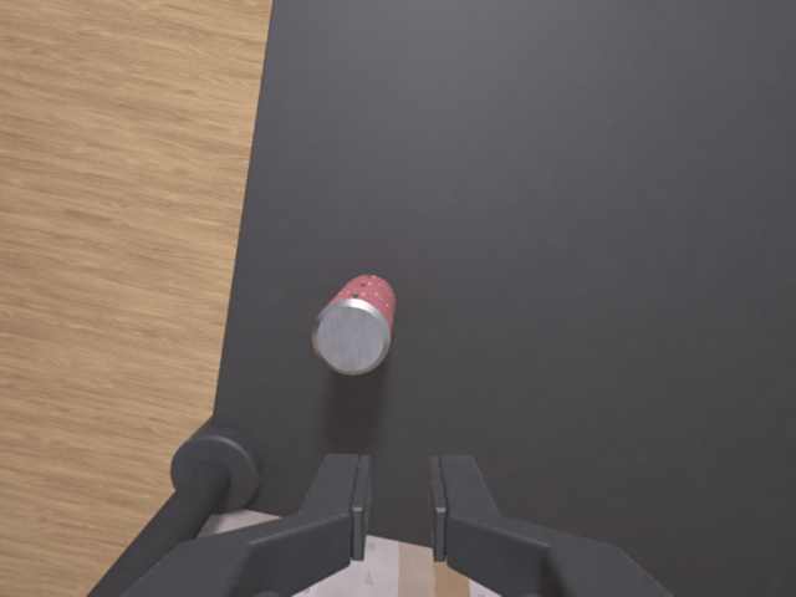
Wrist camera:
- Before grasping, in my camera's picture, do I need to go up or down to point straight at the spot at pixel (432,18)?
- That's a move up.
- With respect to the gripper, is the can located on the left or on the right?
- Left, I think.
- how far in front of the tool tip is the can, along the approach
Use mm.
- Close to 174mm.
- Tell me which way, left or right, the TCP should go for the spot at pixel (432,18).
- From what I can see, right.
